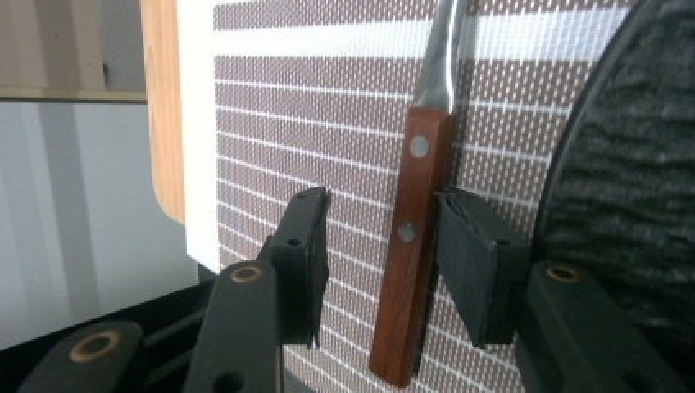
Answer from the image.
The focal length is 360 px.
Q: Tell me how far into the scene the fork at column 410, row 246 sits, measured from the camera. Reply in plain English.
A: The distance between the camera and the fork at column 410, row 246 comes out to 10.0 cm.
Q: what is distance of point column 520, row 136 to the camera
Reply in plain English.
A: Point column 520, row 136 is at a depth of 9.7 cm.
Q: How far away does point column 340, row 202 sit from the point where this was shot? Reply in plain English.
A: The estimated depth of point column 340, row 202 from the camera is 14.3 cm.
